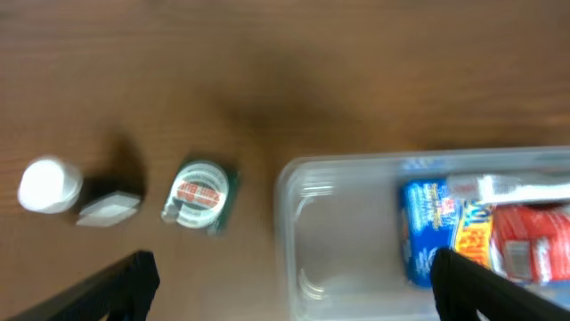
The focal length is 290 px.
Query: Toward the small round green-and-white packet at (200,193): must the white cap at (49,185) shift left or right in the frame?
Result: right
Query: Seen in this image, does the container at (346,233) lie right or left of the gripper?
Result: right
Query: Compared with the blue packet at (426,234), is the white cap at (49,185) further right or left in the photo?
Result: left
